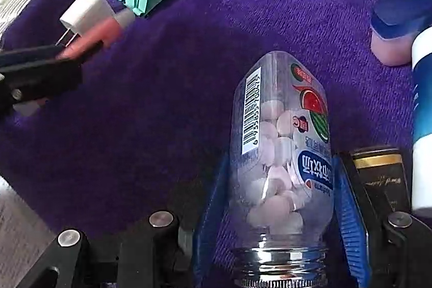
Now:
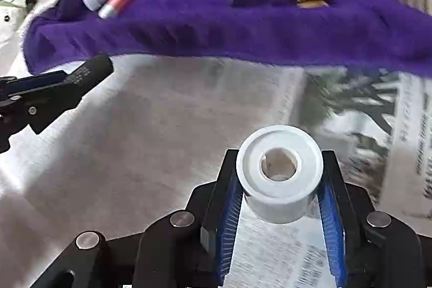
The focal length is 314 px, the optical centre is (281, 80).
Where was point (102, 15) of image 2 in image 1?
hidden
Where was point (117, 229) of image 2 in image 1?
out of view
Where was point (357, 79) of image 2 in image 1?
out of view
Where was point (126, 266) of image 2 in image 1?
on the gripper
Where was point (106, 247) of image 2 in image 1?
on the gripper
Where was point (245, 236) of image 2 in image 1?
out of view
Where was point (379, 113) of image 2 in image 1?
out of view
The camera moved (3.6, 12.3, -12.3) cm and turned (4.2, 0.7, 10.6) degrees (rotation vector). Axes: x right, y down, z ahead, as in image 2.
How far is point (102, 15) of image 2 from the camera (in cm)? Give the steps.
In image 1: hidden, so can't triangulate
Estimated depth ~ 26.3 cm
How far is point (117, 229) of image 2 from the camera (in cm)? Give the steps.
In image 1: out of view, so can't triangulate
Estimated depth ~ 15.3 cm
